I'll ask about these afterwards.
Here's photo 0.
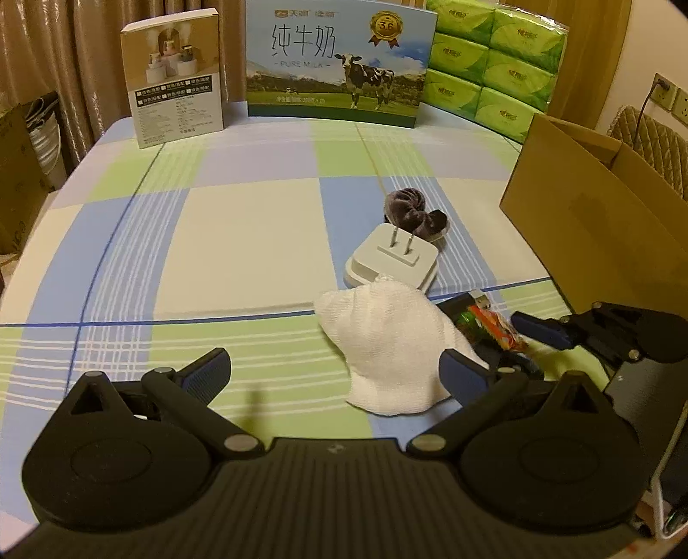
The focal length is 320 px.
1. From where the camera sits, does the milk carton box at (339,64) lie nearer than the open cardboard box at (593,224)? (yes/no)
no
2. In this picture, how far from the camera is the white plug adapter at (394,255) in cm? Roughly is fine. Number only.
23
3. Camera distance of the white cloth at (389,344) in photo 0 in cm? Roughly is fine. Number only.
17
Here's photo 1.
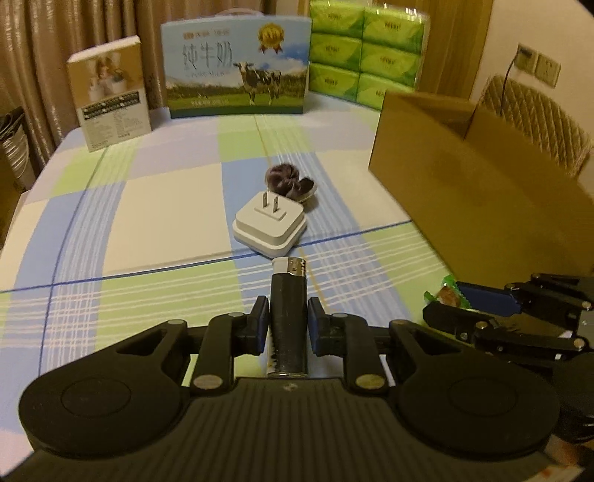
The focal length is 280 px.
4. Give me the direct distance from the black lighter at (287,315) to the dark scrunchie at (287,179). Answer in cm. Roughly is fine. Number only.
20
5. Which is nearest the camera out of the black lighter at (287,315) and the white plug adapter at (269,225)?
black lighter
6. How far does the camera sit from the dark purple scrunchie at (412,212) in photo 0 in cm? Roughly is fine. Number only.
26
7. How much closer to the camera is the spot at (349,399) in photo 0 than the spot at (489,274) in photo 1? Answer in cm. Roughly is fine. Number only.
3
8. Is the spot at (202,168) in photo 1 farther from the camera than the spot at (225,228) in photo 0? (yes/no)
yes
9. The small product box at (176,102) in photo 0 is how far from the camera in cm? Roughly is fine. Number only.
35
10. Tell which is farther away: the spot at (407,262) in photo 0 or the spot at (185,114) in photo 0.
spot at (185,114) in photo 0
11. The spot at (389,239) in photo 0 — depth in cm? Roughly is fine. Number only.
24
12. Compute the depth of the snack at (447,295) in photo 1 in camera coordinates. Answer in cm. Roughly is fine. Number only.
16
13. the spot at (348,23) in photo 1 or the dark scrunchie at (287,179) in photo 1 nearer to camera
dark scrunchie at (287,179) in photo 1
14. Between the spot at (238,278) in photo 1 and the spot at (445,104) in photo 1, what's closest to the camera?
spot at (238,278) in photo 1
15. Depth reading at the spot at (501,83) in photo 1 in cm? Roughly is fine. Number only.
57
